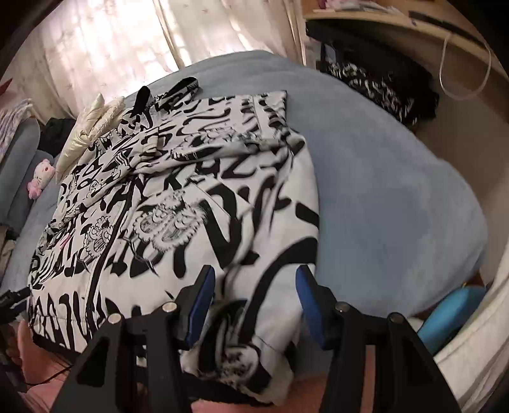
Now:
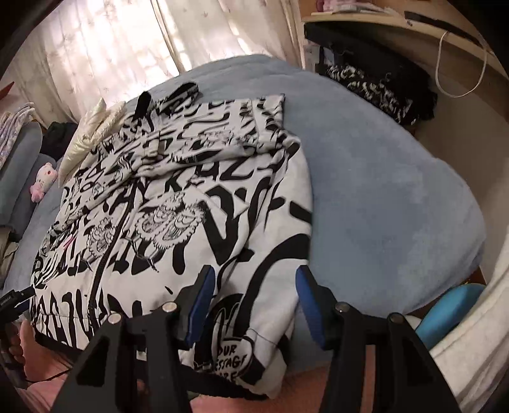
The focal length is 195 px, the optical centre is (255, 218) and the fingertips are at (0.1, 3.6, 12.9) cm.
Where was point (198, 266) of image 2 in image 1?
[199, 268]
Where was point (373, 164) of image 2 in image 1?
[377, 164]
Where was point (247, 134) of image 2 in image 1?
[249, 131]
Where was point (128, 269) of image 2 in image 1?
[126, 271]
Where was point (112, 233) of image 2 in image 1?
[109, 232]
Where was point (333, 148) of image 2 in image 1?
[337, 147]
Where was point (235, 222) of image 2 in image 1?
[238, 224]
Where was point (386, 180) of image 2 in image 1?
[390, 182]
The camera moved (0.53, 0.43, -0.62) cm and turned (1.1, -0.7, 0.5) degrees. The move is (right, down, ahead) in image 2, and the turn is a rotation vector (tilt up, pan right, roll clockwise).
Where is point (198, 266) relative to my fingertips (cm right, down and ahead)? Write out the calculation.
Same point in image 1: (199, 268)
Lens distortion: small
Corrected for the turn = (199, 268) rotated by (-1.1, 0.7, -0.5) degrees = (202, 272)
Shift in y = 272 - 266 = 6 px, too small to triangulate
Depth: about 14.2 cm
Right of the camera: about -4.4 cm
Down from the camera: about 3.7 cm
Offset = (right, down, depth) - fingertips = (-4.4, 3.7, 14.2) - (0.1, 3.6, 12.9) = (-4.5, 0.1, 1.3) cm
If I closed now, would that point be between the fingertips? maybe
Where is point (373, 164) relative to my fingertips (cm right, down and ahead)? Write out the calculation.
Same point in image 1: (377, 164)
Lens distortion: too large to triangulate
Depth: about 21.5 cm
Right of the camera: about 15.5 cm
Down from the camera: about -7.1 cm
Offset = (right, down, depth) - fingertips = (15.5, -7.1, 21.5) - (0.1, 3.6, 12.9) = (15.4, -10.7, 8.6) cm
If I closed now, would that point be between the fingertips? no
